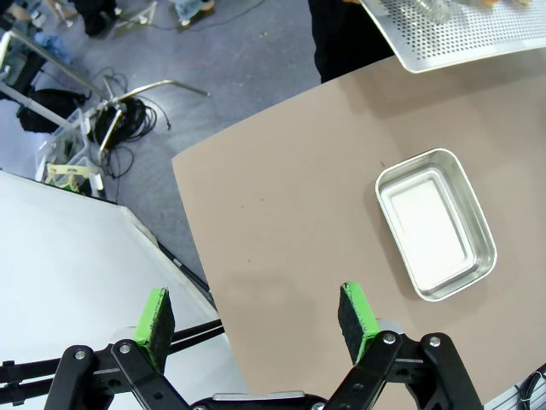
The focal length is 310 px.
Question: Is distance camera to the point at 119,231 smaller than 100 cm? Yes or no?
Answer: no

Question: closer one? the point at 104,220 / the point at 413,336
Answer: point at 413,336

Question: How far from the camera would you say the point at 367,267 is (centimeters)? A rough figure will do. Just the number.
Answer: 42

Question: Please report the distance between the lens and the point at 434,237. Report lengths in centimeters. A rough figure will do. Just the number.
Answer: 40

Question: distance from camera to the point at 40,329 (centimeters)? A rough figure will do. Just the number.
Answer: 57

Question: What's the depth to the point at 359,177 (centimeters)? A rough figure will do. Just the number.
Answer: 44

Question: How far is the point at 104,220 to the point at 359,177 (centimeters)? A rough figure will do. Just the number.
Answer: 118

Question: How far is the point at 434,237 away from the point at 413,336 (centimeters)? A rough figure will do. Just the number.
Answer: 14

